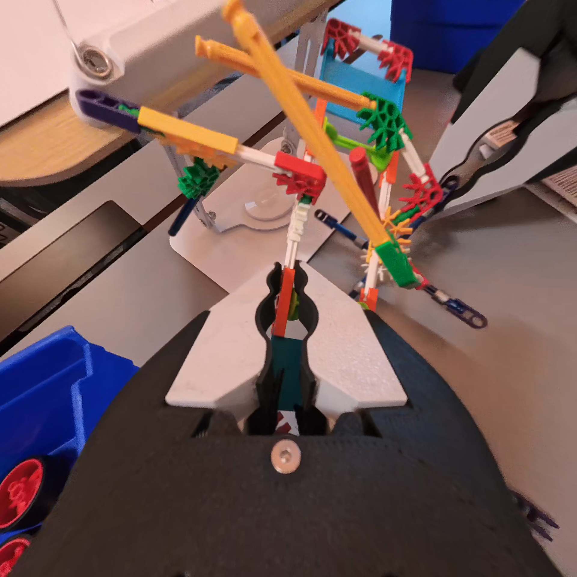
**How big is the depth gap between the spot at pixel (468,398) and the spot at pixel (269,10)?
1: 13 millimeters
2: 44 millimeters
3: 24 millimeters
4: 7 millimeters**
2

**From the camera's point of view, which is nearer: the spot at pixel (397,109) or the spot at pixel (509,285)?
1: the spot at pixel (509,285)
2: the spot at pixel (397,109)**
2

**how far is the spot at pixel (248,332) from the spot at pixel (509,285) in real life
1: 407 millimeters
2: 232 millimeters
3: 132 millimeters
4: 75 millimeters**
2

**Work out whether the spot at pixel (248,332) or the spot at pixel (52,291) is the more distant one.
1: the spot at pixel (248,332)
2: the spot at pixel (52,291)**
2

